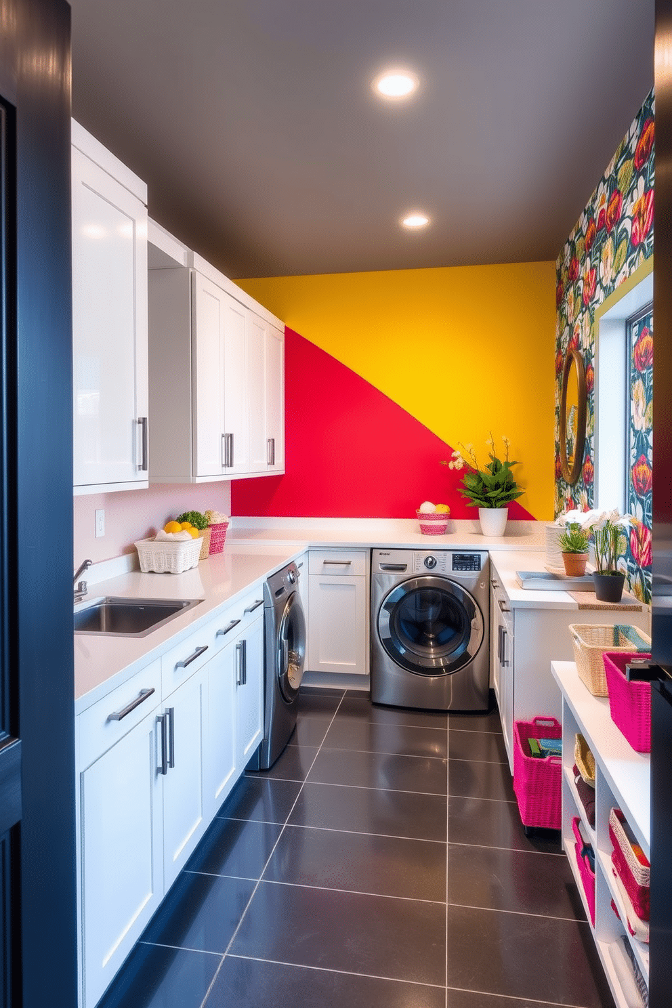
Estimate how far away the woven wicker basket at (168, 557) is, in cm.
293.4
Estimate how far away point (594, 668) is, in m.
1.960
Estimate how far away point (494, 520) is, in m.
4.012
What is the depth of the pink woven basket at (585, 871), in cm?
181.0
